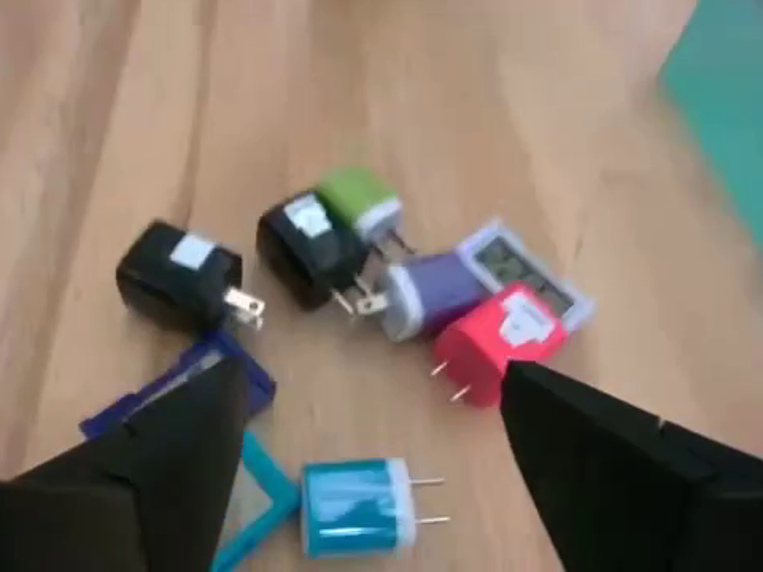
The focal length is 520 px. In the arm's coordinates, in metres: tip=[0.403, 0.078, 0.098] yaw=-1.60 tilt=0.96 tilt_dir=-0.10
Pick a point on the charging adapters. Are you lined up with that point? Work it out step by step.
Charging adapters: at (350, 262)
Going straight down, the gripper lands at: (330, 467)
Error right in the image ≈ 0.008 m
Error up in the image ≈ 0.081 m
Image right, in the arm's axes = (cos(yaw), sin(yaw)) = (cos(-1.60), sin(-1.60)) = (-0.029, -1.000)
Image up, in the arm's axes = (-sin(yaw), cos(yaw)) = (1.000, -0.029)
Move = error right · image right + error up · image up = 0.008 · (-0.029, -1.000) + 0.081 · (1.000, -0.029) = (0.081, -0.010) m
New position = tip + move = (0.403, 0.078) + (0.081, -0.010) = (0.484, 0.068) m
Length of the move = √(0.081² + (-0.010)²) = 0.082 m
Lined up (within 0.02 m)? 0.082 ≥ 0.02, so no
